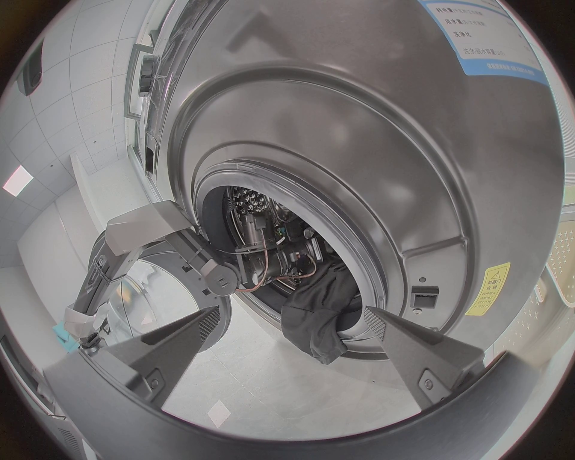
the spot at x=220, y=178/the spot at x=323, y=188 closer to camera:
spot at x=323, y=188
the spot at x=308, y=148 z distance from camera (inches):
3.4
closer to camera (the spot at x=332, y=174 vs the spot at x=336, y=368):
spot at x=332, y=174
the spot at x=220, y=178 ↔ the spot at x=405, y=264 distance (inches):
7.1
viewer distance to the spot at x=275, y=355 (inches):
21.2
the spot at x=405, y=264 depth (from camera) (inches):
3.6
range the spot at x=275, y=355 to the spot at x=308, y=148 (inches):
28.9
